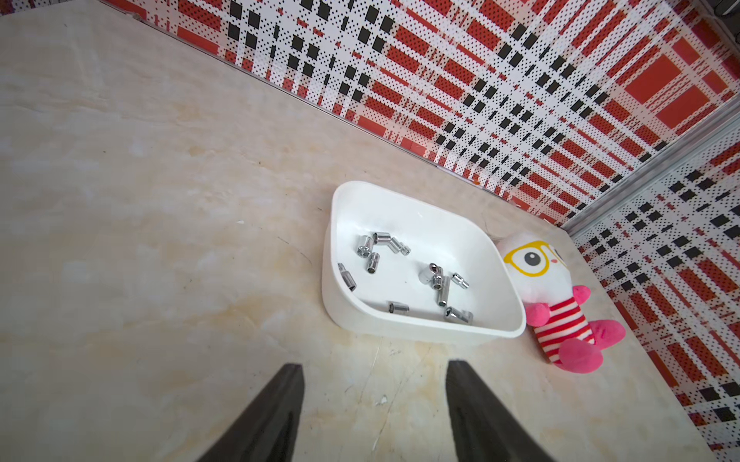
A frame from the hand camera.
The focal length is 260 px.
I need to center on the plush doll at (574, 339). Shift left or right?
Right, no doubt.
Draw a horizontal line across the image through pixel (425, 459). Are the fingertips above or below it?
In the image, the fingertips are above pixel (425, 459).
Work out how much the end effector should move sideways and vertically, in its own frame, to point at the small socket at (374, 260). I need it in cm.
The sideways and vertical offset from the gripper's axis to the small socket at (374, 260) is 0.1 centimeters right and 9.1 centimeters down.
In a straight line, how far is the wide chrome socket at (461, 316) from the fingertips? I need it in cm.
Something like 26.3 centimeters.
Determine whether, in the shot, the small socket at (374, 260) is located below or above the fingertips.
In the shot, the small socket at (374, 260) is above the fingertips.
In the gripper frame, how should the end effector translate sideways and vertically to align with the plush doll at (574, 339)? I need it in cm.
In the gripper's frame, pointing the fingers straight at the plush doll at (574, 339) calls for a shift of 26.4 centimeters right and 18.7 centimeters down.
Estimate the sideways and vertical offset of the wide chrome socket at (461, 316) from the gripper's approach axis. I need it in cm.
It's 11.1 centimeters right and 15.3 centimeters down in the gripper's frame.
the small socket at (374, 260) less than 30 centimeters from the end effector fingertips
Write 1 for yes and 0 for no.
1
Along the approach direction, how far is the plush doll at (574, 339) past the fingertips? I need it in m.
The plush doll at (574, 339): 0.179 meters.
